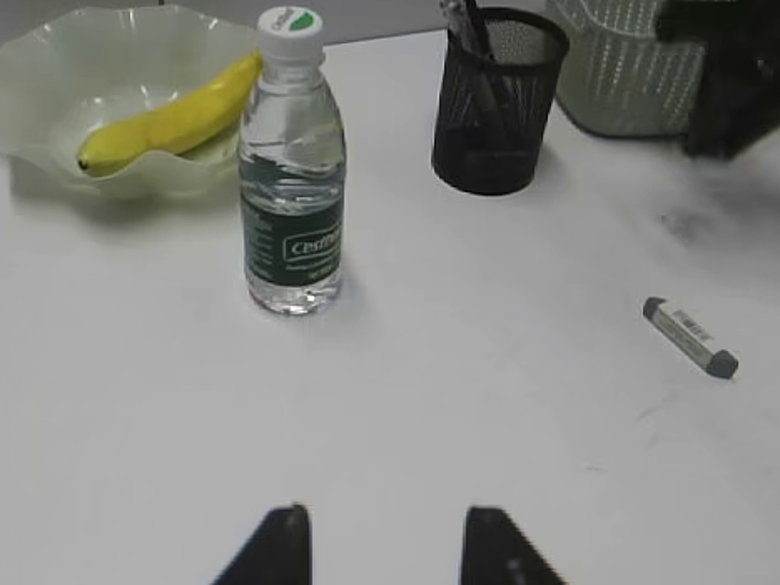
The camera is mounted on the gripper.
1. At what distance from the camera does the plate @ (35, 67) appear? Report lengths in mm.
~592 mm
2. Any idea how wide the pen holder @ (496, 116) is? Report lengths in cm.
~7.3 cm
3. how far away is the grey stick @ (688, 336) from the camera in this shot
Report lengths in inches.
~19.2 in
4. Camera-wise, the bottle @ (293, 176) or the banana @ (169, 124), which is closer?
The bottle
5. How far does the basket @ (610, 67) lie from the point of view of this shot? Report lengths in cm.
~60.0 cm
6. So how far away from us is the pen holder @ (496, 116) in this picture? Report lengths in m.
~0.546 m
